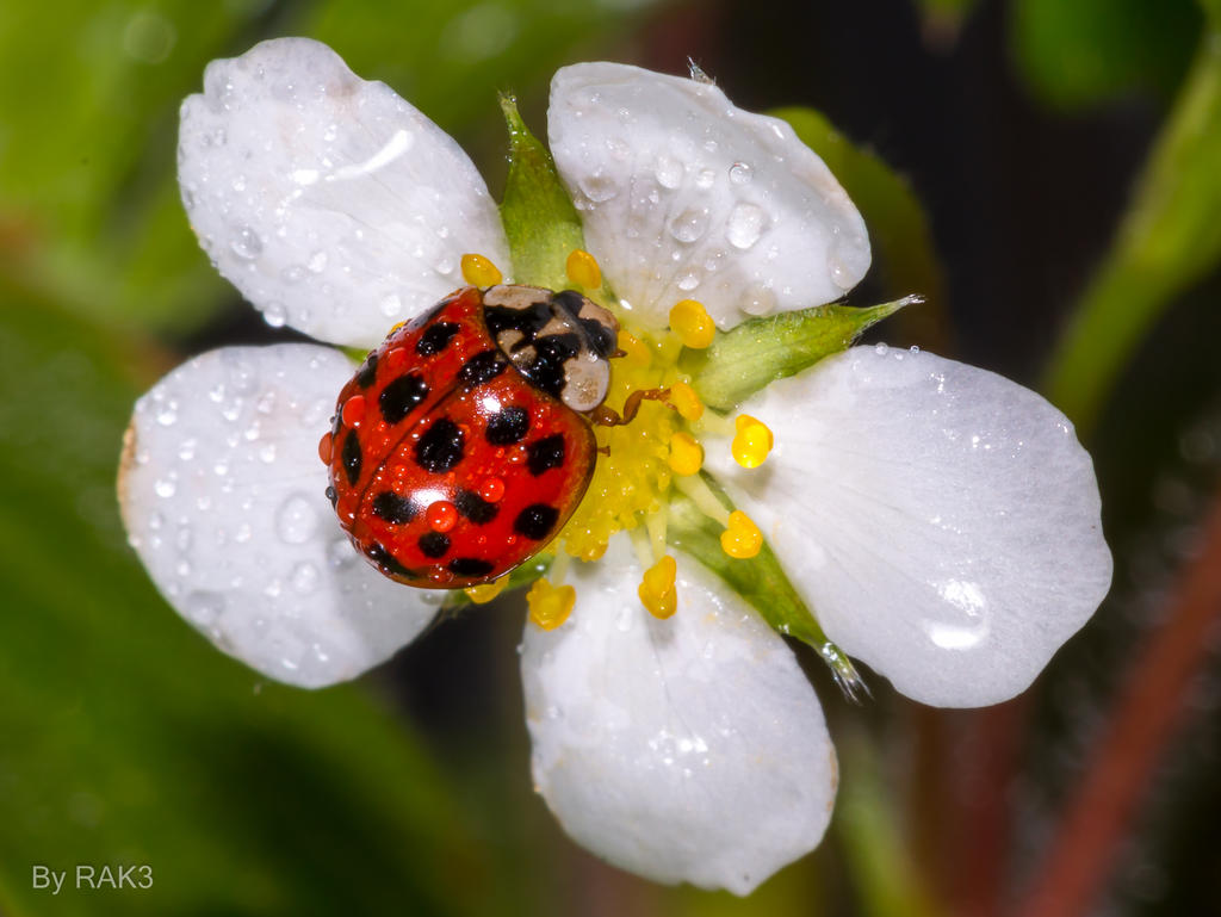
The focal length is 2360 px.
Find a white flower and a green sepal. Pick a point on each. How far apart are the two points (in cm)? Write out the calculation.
White flower: pixel (611, 683), depth ≈ 4.8 cm
Green sepal: pixel (776, 348), depth ≈ 4.7 cm
Gap across the image ≈ 0.8 cm
Depth gap = 4.8 - 4.7 = 0.1 cm
Total distance = √(gap across the image² + depth gap²) = √(0.8² + 0.1²) = 0.8 cm
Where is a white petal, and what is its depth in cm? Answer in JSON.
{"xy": [927, 518], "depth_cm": 4.5}
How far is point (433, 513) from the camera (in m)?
0.043
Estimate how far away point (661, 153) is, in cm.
4.5
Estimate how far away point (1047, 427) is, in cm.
4.4
